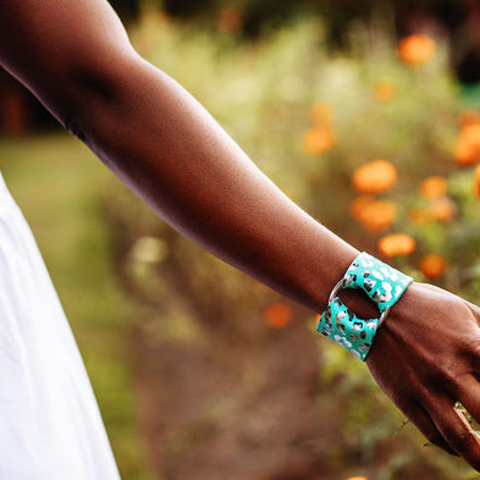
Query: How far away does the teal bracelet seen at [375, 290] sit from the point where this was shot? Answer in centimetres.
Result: 65.5 cm
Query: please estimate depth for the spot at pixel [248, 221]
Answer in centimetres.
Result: 65.9 cm
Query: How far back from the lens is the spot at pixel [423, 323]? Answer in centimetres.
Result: 65.1 cm
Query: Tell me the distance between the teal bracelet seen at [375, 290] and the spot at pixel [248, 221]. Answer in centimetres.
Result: 9.9 cm
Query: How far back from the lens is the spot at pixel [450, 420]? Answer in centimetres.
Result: 65.1 cm
